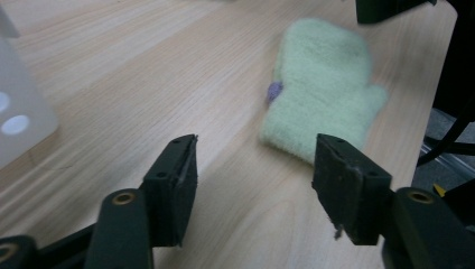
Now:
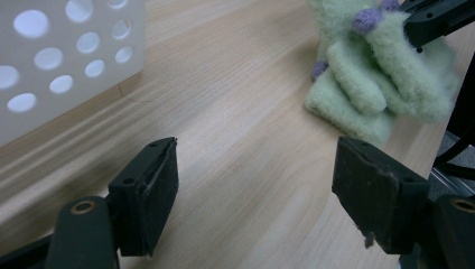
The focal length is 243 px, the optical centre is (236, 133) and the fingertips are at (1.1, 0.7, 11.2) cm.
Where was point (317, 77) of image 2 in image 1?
[272, 102]
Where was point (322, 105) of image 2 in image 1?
[274, 140]
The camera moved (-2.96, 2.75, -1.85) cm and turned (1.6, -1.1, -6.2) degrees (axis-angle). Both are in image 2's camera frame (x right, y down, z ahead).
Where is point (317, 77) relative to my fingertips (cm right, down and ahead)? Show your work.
In image 1: (272, 102)
Lens distortion: small
Corrected for the turn = (272, 102) rotated by (-1.6, 1.1, 6.2) degrees = (279, 113)
Parallax in x = 279 - 317 = -38 px
Pixels from centre = 279 - 236 = 43 px
Depth = (focal length * move right - pixels from centre * move ahead) / parallax = (243 * (-2.96) - 43 * (-1.85)) / (-38) = (-719.28 - (-79.55)) / (-38) = -639.73 / (-38) = 16.8 cm
Right of the camera = (x - centre x) * depth / focal length = (317 - 236) * 16.8 / 243 = 5.6 cm
Down from the camera = (y - centre y) * depth / focal length = (77 - 133) * 16.8 / 243 = -3.9 cm
Offset = (right, down, depth) - fingertips = (5.6, -3.9, 16.8) - (1.1, 0.7, 11.2) = (4.5, -4.6, 5.6) cm
Would closing now pinch that exact spot? no
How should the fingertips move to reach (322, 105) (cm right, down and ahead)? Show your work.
In image 1: (274, 140)
Lens distortion: small
Corrected for the turn = (274, 140) rotated by (-1.6, 1.1, 6.2) degrees = (277, 151)
Parallax in y = 151 - 105 = 46 px
Pixels from centre = 151 - 133 = 18 px
Depth = (focal length * move down - pixels from centre * move ahead) / parallax = (243 * 2.75 - 18 * (-1.85)) / 46 = (668.25 - (-33.3)) / 46 = 701.55 / 46 = 15.3 cm
Right of the camera = (x - centre x) * depth / focal length = (322 - 236) * 15.3 / 243 = 5.4 cm
Down from the camera = (y - centre y) * depth / focal length = (105 - 133) * 15.3 / 243 = -1.8 cm
Offset = (right, down, depth) - fingertips = (5.4, -1.8, 15.3) - (1.1, 0.7, 11.2) = (4.3, -2.5, 4.1) cm
Would closing now pinch that exact spot? no
